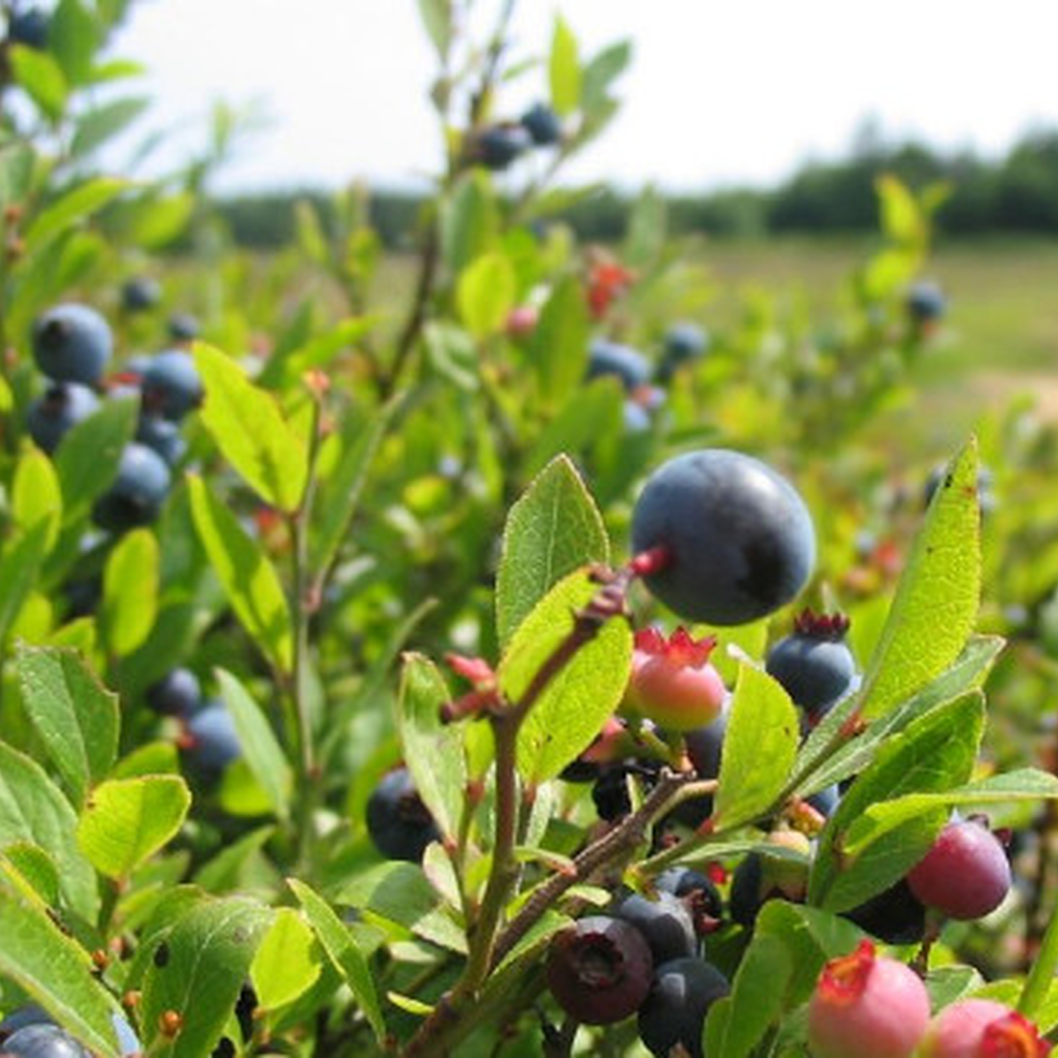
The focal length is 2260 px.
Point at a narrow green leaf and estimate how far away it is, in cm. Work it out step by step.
Location: (931, 595)
Edges: (876, 717), (975, 447)
Size in the image = sqrt((975 - 876)**2 + (717 - 447)**2) = 288 px
Actual size ~ 1.5 cm
Distance = focal length * actual size / size in the image = 2260 * 1.5 / 288 = 11.8 cm
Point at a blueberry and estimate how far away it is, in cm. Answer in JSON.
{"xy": [723, 537], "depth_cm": 11.3}
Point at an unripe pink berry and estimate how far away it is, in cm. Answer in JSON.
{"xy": [981, 1033], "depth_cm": 11.1}
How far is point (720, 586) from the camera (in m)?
0.113
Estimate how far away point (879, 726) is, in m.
0.124
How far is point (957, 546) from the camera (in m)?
0.117
